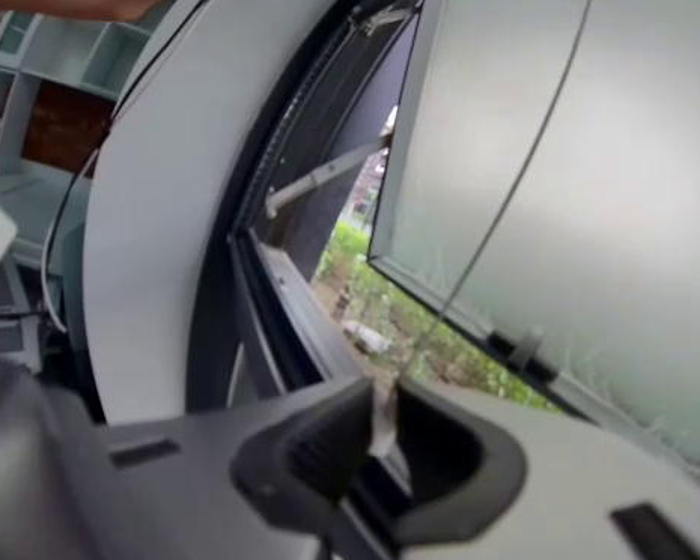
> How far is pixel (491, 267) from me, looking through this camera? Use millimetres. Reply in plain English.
The estimated depth of pixel (491, 267) from the camera is 332 mm.
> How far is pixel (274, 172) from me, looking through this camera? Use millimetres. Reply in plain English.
The estimated depth of pixel (274, 172) from the camera is 359 mm.
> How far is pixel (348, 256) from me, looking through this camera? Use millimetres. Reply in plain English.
The estimated depth of pixel (348, 256) from the camera is 2205 mm.
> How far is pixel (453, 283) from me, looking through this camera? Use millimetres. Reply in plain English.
The estimated depth of pixel (453, 283) from the camera is 402 mm.
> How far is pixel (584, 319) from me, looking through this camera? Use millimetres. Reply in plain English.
The estimated depth of pixel (584, 319) from the camera is 213 mm.
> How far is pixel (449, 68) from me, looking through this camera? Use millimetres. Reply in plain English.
The estimated depth of pixel (449, 68) from the camera is 319 mm.
